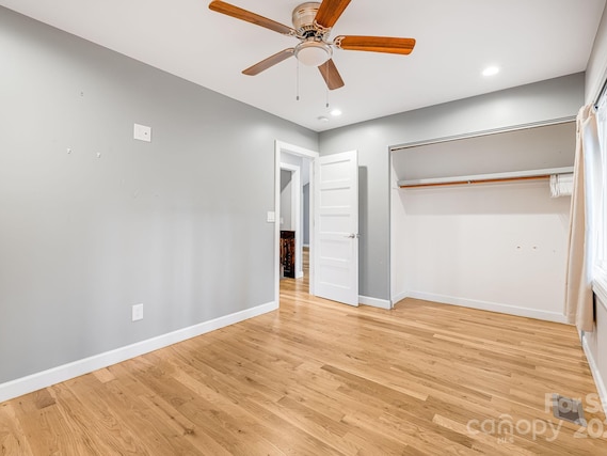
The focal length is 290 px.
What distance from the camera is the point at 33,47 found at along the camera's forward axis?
2.11 metres

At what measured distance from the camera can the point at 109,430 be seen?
1.69 m

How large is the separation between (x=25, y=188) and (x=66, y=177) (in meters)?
0.24

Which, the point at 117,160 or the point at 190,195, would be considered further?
the point at 190,195

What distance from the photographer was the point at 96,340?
239cm

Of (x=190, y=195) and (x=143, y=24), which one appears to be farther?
(x=190, y=195)

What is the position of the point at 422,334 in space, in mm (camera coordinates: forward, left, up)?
(2961, -1229, -1093)

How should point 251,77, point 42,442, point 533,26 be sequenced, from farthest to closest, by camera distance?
1. point 251,77
2. point 533,26
3. point 42,442

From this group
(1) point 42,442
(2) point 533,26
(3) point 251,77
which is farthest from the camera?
(3) point 251,77

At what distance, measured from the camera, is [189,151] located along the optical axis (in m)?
2.98

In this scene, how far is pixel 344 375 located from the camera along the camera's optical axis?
2.22 metres

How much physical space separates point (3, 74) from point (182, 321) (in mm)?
2291

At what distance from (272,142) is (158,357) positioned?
2.70 meters

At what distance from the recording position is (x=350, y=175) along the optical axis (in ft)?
13.1

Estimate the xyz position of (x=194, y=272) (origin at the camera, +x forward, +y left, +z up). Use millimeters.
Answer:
(3030, 1102, -457)

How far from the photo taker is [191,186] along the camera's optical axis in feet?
9.83

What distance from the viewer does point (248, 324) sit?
3355 mm

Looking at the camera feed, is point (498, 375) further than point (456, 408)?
Yes

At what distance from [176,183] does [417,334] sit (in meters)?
2.84

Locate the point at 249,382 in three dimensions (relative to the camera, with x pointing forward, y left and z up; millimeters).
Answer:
(2148, 391, -1125)

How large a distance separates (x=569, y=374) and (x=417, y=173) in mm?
2835

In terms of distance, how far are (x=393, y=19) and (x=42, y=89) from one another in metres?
2.52

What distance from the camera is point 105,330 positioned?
7.98ft
